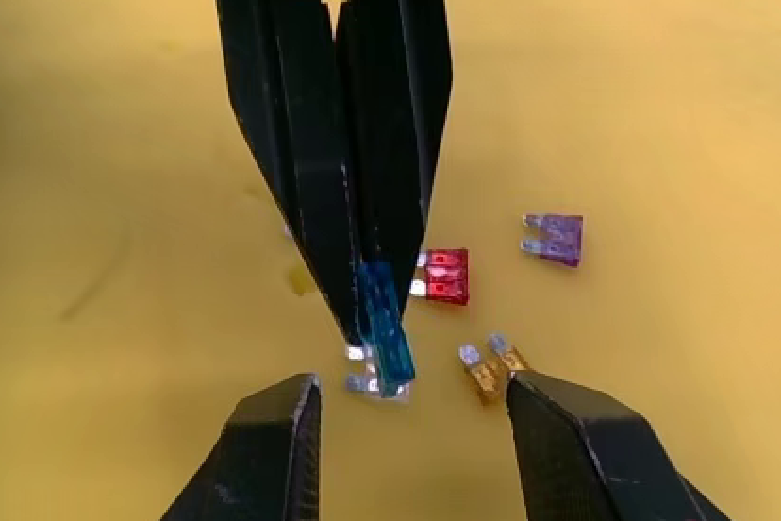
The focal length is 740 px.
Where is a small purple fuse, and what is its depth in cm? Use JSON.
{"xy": [561, 233], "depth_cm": 24.1}
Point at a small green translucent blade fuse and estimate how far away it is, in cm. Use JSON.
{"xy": [393, 357], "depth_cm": 11.1}
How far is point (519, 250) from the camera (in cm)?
24.5
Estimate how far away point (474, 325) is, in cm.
22.6
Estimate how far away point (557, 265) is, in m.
0.245
